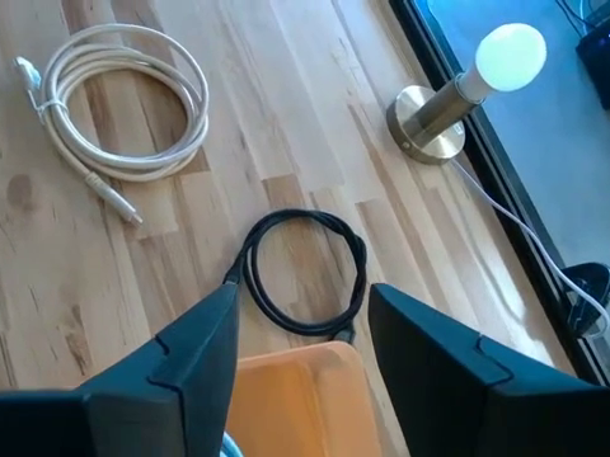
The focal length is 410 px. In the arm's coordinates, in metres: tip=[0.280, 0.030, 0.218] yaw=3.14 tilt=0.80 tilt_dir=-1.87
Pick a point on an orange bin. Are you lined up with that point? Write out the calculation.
Orange bin: at (301, 410)
Spot straight below the gripper: (197, 364)
Gap right in the picture ≈ 0.087 m
Gap up in the picture ≈ -0.033 m
Picture right, in the arm's axes = (cos(yaw), sin(yaw)) = (cos(3.14), sin(3.14)) = (-1.000, 0.002)
Picture up, in the arm's axes = (-sin(yaw), cos(yaw)) = (-0.002, -1.000)
Move = gap right × picture right + gap up × picture up = 0.087 × (-1.000, 0.002) + (-0.033) × (-0.002, -1.000) = (-0.087, 0.033) m
Target = tip + move = (0.280, 0.030) + (-0.087, 0.033) = (0.193, 0.063) m
Length of the move = √((-0.087)² + 0.033²) = 0.093 m
Lined up (within 0.02 m)? 0.093 ≥ 0.02, so no
